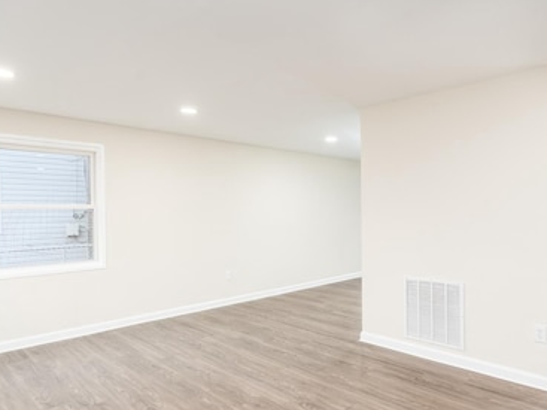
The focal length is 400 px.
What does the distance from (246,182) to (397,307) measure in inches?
133

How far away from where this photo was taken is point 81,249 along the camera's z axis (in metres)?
5.07

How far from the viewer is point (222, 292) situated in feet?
20.0

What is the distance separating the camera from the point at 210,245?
6.01m

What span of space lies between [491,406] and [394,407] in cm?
67

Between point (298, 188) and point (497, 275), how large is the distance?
441cm

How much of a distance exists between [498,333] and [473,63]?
2113 millimetres

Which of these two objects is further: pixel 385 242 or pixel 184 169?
pixel 184 169

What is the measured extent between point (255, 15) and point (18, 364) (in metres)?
3.74

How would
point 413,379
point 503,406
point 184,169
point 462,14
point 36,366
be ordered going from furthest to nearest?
1. point 184,169
2. point 36,366
3. point 413,379
4. point 503,406
5. point 462,14

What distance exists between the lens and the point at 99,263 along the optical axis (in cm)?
504

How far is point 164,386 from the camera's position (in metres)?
3.28

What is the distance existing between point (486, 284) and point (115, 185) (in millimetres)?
4256

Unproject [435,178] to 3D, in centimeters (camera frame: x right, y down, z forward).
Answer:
(148, -24, 349)

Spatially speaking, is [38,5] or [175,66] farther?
[175,66]

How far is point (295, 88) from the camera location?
3588 mm

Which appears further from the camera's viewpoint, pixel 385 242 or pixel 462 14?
pixel 385 242

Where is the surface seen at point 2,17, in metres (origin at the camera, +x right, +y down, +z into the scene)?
(-1.48, -1.04, 2.48)

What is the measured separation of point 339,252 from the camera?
7.81 metres

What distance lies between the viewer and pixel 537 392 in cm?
273

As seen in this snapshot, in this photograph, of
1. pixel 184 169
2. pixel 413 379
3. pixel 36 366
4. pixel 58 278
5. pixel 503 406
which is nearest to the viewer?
pixel 503 406

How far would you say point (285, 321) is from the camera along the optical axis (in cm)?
506

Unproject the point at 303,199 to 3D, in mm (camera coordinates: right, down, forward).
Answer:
(581, -97, 7248)
